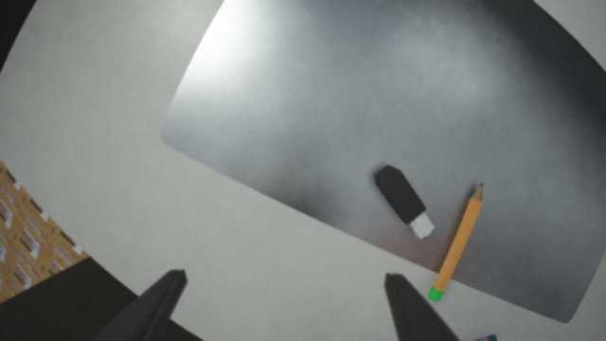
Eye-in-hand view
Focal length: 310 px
Question: the depth at the plug at pixel 403,200, in cm?
Answer: 18.1

Question: Range to the point at 575,295, in cm?
Answer: 20.0

Question: How long would a straight line from the plug at pixel 403,200 to the pencil at pixel 457,245 be, in cm?
Answer: 5.5

Question: For the log: distance between the point at 104,192 and the point at 543,189, in cm?
Answer: 33.7

Question: i need the depth for the pencil at pixel 457,245
In cm, please.
Answer: 18.7

Question: Guess how far the point at 45,78 is from the lens. In cm, please.
Answer: 18.7

Question: Find the distance between the point at 543,189 and the camera. In cm, please.
Answer: 19.3

Question: Taking depth into account, what's the distance between the point at 575,295 and the point at 480,109, in cm?
Answer: 21.7

